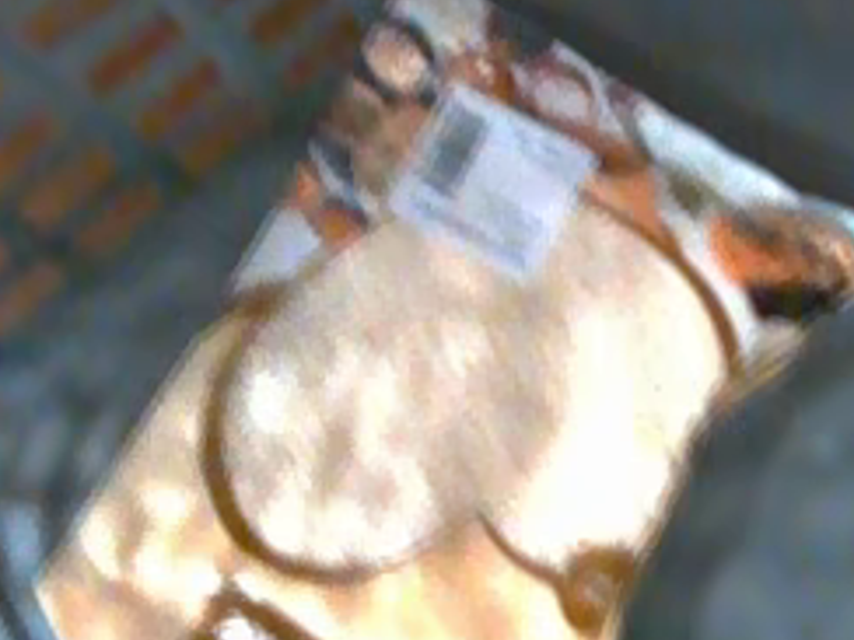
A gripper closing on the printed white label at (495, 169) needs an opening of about 0.05 m.
